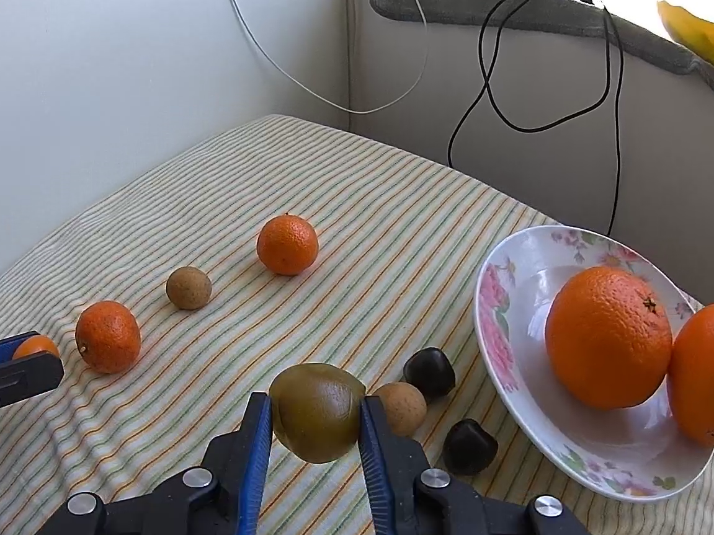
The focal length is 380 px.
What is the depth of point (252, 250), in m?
0.25
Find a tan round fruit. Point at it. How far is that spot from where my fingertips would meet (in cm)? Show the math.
Where the fingertips would meet: pixel (314, 414), depth ≈ 12.9 cm
Tan round fruit: pixel (405, 408), depth ≈ 15.0 cm
Ahead = object depth - fingertip depth = 15.0 - 12.9 = 2.1 cm
Right of the fingertips ≈ 3.8 cm
Down from the fingertips ≈ 0.4 cm
Distance = √(ahead² + right² + down²) = √(2.1² + 3.8² + 0.4²) = 4.4 cm
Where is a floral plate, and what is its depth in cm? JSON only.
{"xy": [501, 315], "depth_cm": 17.5}
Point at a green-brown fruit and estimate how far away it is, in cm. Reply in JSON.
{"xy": [318, 412], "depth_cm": 10.4}
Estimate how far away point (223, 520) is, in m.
0.06
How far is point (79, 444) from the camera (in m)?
0.16
